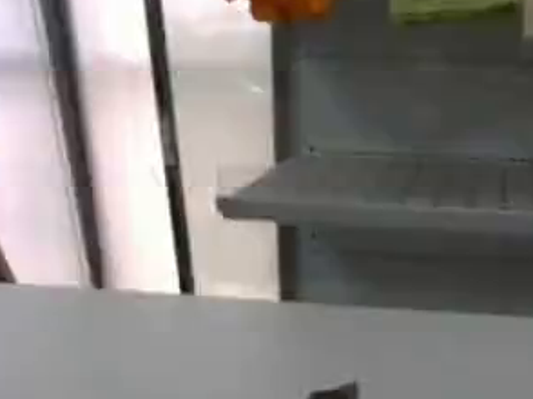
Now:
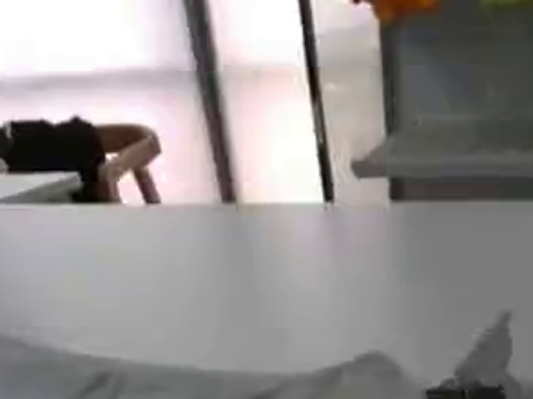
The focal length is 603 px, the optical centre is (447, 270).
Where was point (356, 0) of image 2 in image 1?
out of view
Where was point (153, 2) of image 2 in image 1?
out of view
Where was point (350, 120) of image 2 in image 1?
[238, 139]
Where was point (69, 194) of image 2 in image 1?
out of view
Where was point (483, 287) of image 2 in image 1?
out of view
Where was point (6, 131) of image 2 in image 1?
out of view
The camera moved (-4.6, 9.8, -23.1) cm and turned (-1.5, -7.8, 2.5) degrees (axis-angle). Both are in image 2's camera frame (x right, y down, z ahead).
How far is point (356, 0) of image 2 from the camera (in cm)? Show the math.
In image 1: out of view, so can't triangulate
Estimated depth ≈ 115.6 cm
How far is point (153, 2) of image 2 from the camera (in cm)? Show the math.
In image 1: out of view, so can't triangulate
Estimated depth ≈ 188.2 cm
